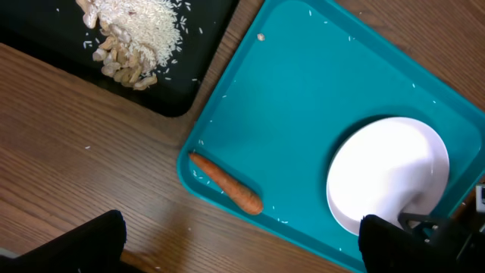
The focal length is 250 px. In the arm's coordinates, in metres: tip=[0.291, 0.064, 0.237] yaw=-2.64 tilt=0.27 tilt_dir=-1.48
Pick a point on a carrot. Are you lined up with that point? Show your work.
Carrot: pixel (246, 199)
Going straight down, the gripper lands at: (223, 124)
Offset right in the picture: about 0.031 m
Offset up in the picture: about -0.100 m
Picture right, in the arm's axes = (cos(yaw), sin(yaw)) = (cos(-2.64), sin(-2.64)) = (-0.877, -0.481)
Picture up, in the arm's axes = (-sin(yaw), cos(yaw)) = (0.481, -0.877)
Move = offset right * picture right + offset up * picture up = 0.031 * (-0.877, -0.481) + (-0.100) * (0.481, -0.877) = (-0.075, 0.073) m
Target = tip + move = (0.291, 0.064) + (-0.075, 0.073) = (0.216, 0.137) m
Length of the move = sqrt((-0.075)^2 + 0.073^2) = 0.105 m
Lined up (within 0.02 m)? 0.105 >= 0.02, so no
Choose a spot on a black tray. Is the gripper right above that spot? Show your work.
Black tray: pixel (44, 31)
Going straight down, the gripper lands at: (223, 124)
Offset right in the picture: about -0.209 m
Offset up in the picture: about 0.112 m
Picture right, in the arm's axes = (cos(yaw), sin(yaw)) = (cos(-2.64), sin(-2.64)) = (-0.877, -0.481)
Picture up, in the arm's axes = (-sin(yaw), cos(yaw)) = (0.481, -0.877)
Move = offset right * picture right + offset up * picture up = -0.209 * (-0.877, -0.481) + 0.112 * (0.481, -0.877) = (0.237, 0.002) m
Target = tip + move = (0.291, 0.064) + (0.237, 0.002) = (0.528, 0.066) m
Length of the move = sqrt(0.237^2 + 0.002^2) = 0.237 m
Lined up (within 0.02 m)? 0.237 >= 0.02, so no
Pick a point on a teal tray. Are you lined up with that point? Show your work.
Teal tray: pixel (320, 80)
Going straight down, the gripper lands at: (223, 124)
Offset right in the picture: about 0.131 m
Offset up in the picture: about 0.059 m
Picture right, in the arm's axes = (cos(yaw), sin(yaw)) = (cos(-2.64), sin(-2.64)) = (-0.877, -0.481)
Picture up, in the arm's axes = (-sin(yaw), cos(yaw)) = (0.481, -0.877)
Move = offset right * picture right + offset up * picture up = 0.131 * (-0.877, -0.481) + 0.059 * (0.481, -0.877) = (-0.087, -0.115) m
Target = tip + move = (0.291, 0.064) + (-0.087, -0.115) = (0.204, -0.051) m
Length of the move = sqrt((-0.087)^2 + (-0.115)^2) = 0.144 m
Lined up (within 0.02 m)? 0.144 >= 0.02, so no
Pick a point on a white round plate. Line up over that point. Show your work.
White round plate: pixel (388, 177)
Going straight down, the gripper lands at: (223, 124)
Offset right in the picture: about 0.249 m
Offset up in the picture: about -0.083 m
Picture right, in the arm's axes = (cos(yaw), sin(yaw)) = (cos(-2.64), sin(-2.64)) = (-0.877, -0.481)
Picture up, in the arm's axes = (-sin(yaw), cos(yaw)) = (0.481, -0.877)
Move = offset right * picture right + offset up * picture up = 0.249 * (-0.877, -0.481) + (-0.083) * (0.481, -0.877) = (-0.258, -0.047) m
Target = tip + move = (0.291, 0.064) + (-0.258, -0.047) = (0.033, 0.017) m
Length of the move = sqrt((-0.258)^2 + (-0.047)^2) = 0.262 m
Lined up to begin with (within 0.02 m)? 0.262 >= 0.02, so no
